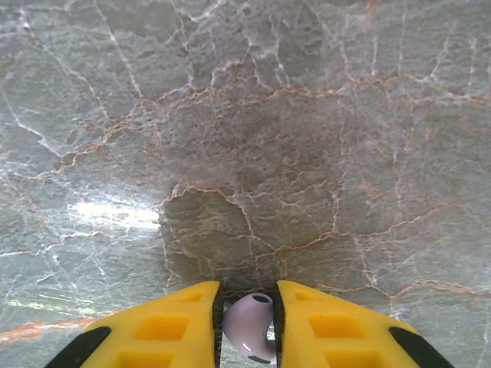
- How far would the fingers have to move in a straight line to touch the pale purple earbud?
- 8 millimetres
